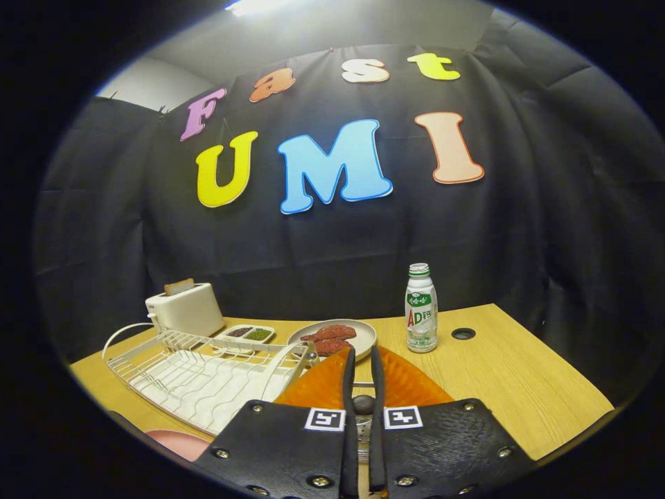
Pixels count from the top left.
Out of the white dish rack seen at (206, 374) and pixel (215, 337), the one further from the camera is pixel (215, 337).
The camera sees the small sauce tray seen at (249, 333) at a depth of 566 mm.
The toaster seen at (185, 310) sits 495 mm from the camera.
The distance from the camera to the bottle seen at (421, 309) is 371 mm.
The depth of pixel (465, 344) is 357 mm.
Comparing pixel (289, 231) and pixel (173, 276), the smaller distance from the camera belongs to pixel (289, 231).
